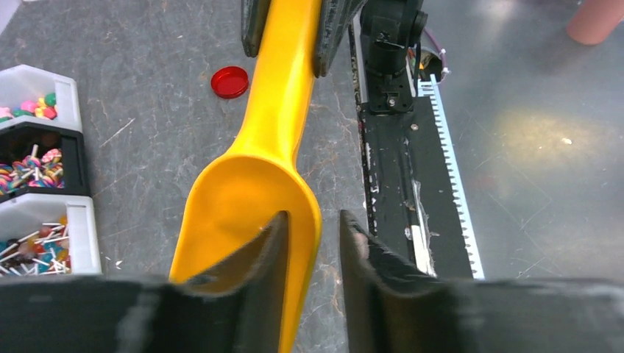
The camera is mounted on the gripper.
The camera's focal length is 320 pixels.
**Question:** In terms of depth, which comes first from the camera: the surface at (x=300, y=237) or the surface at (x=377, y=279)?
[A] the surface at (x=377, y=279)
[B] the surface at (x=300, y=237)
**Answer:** A

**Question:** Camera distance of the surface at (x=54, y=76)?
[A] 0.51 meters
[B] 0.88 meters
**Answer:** A

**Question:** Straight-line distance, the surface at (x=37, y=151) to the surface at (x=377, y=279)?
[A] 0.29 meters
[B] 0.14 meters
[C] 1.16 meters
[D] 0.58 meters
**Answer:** D

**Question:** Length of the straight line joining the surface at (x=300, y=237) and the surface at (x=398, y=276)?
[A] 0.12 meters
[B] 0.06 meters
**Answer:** B

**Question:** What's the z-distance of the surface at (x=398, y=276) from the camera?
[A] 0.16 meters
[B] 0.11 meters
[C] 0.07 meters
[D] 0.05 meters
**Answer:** C

